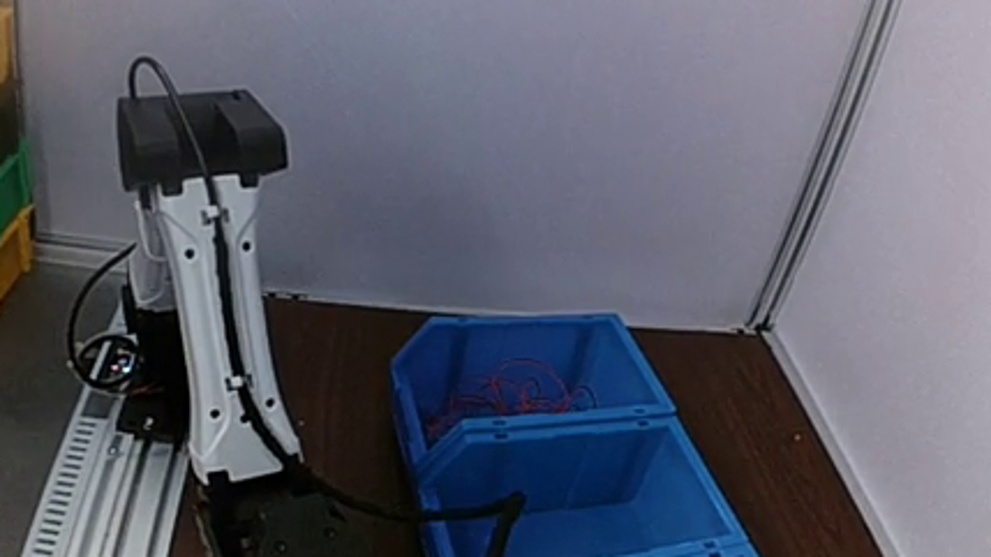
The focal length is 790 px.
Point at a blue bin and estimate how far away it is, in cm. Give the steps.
Location: (470, 373)
Endpoints: (393, 407), (637, 344)
Span in pixels = √((637 - 393)² + (407 - 344)²) = 252 px
Actual span ≈ 24.8 cm
Depth = focal length × actual span / span in pixels = 790 × 24.8 / 252 = 77.7 cm
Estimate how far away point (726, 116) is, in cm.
94.6
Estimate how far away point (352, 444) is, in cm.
73.5
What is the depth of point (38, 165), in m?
0.829
